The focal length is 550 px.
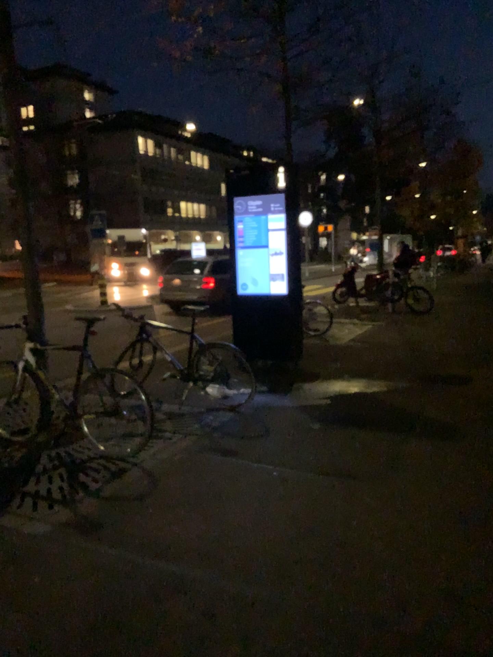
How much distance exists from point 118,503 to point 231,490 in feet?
2.26

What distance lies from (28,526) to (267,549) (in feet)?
4.33

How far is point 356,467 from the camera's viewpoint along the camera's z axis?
378 cm

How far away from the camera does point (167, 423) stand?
480cm

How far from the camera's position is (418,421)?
15.5 feet

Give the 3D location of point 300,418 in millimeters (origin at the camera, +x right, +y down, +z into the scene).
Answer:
(484, 855, 4848)

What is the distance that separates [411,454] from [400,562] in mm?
1450

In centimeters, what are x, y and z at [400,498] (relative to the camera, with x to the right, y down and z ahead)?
(93, 106, 330)

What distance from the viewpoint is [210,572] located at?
101 inches

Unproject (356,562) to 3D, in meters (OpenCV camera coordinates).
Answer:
(0.53, 1.15, 2.64)

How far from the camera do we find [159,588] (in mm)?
2455

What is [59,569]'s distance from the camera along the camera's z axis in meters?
2.59

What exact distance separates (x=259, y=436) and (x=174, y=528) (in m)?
1.53

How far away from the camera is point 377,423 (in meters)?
4.68

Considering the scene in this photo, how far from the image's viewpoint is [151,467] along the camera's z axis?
3830 mm

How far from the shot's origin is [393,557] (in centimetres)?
268
